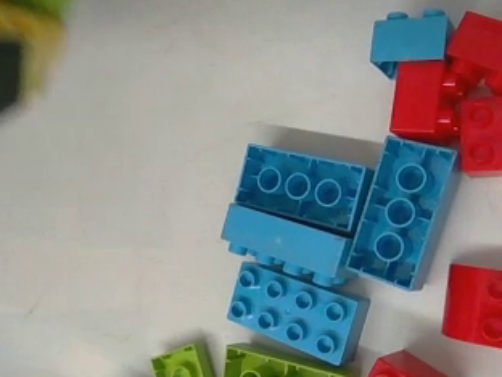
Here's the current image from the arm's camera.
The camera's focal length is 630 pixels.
For a loop over y counting down from height-1 in top-left-origin pixel coordinates, which is reached first, the small red block @ (501, 52) or the light blue lego @ (419, 176)? the light blue lego
Taking max over x of the image's centre point and the light blue lego @ (419, 176), which would be picked, the centre or the object? the object
A gripper sweeps horizontally across the image from the right edge to the left edge. Which does it pass first, the small red block @ (501, 52) or the light blue lego @ (419, 176)? the small red block
If a scanner read this picture from top to bottom, which of the small red block @ (501, 52) or the light blue lego @ (419, 176) would get scanned first? the small red block
